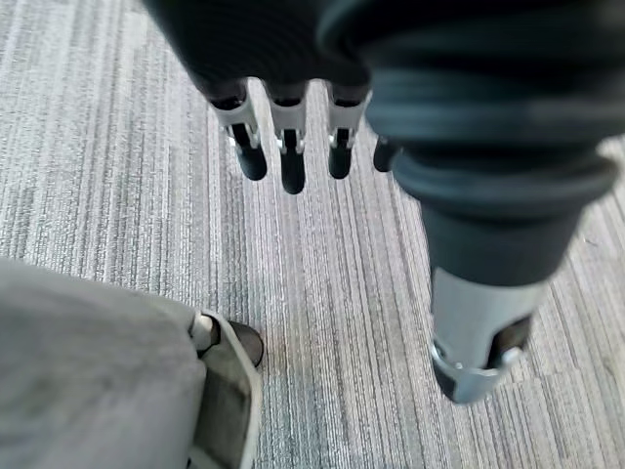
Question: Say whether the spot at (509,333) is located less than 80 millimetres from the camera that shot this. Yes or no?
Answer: yes

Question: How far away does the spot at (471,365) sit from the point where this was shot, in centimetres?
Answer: 6.9 centimetres

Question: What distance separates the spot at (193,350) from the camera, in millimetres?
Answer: 104 millimetres

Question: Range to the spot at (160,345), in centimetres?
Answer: 9.1 centimetres

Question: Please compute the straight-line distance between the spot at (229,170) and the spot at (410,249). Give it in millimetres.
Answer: 306 millimetres

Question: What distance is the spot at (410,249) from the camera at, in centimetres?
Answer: 47.9 centimetres

